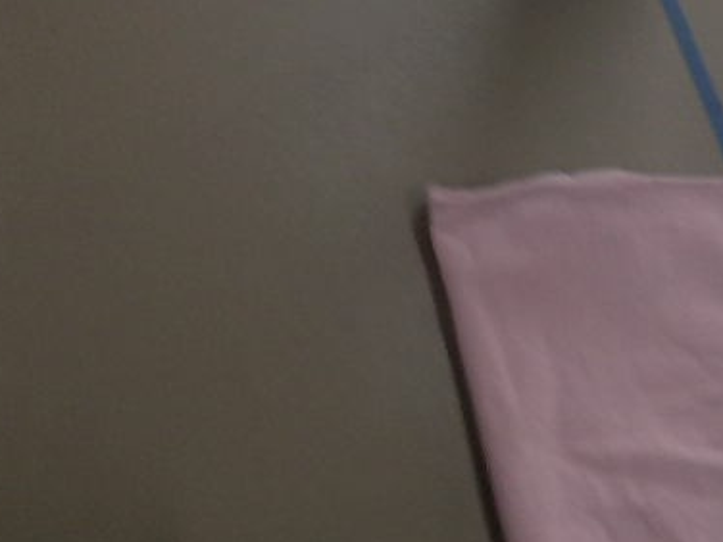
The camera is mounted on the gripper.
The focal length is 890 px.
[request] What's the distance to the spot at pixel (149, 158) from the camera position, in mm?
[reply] about 328 mm
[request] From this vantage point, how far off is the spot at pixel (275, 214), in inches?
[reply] about 12.8 in
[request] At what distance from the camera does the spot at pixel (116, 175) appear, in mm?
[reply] about 322 mm
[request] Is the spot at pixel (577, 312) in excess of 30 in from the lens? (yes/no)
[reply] no
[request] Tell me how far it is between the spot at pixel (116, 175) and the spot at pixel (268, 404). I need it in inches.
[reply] about 4.0 in
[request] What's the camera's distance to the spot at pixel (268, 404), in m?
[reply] about 0.288 m
